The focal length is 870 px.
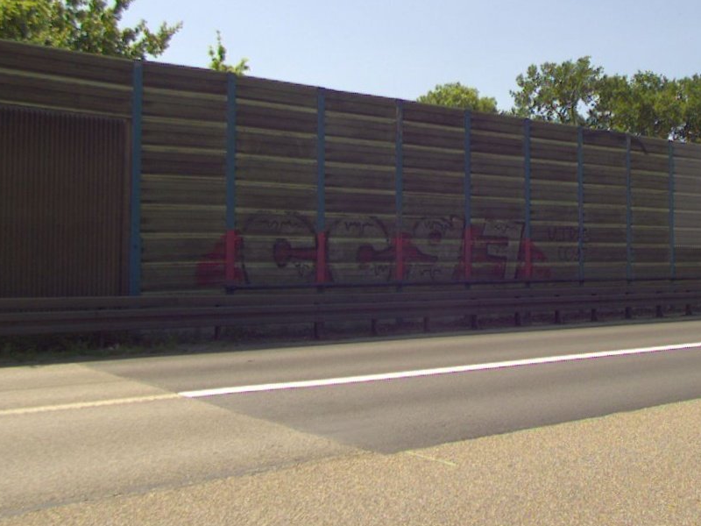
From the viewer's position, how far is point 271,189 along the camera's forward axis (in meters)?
17.2

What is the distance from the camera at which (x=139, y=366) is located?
12.2 meters

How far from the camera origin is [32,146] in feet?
48.2

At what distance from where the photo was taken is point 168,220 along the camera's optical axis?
52.5 feet

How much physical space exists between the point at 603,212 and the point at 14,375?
1609 cm

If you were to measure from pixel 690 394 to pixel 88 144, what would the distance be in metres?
10.6

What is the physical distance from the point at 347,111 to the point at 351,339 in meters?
4.93

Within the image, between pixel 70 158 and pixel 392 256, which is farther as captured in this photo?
pixel 392 256

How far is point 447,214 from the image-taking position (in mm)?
19706

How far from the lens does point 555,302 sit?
1960 centimetres

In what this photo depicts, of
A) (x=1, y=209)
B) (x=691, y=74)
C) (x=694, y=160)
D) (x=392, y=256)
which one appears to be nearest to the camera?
(x=1, y=209)

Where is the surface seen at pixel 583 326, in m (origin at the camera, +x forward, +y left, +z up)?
(18.66, -5.10, -1.35)

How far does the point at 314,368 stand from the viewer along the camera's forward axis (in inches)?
463

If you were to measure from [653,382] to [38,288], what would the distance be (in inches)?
386

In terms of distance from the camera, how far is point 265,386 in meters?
10.5

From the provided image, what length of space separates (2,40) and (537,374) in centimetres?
998

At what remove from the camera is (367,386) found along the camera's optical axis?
1006cm

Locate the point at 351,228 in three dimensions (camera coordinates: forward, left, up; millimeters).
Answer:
(18232, -58, 702)

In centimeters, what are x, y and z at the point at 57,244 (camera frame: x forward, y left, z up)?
(1487, 479, 31)

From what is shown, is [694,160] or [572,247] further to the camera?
[694,160]

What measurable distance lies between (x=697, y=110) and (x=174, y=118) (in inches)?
2439

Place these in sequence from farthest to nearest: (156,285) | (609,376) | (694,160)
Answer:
1. (694,160)
2. (156,285)
3. (609,376)

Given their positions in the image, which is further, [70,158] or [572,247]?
[572,247]
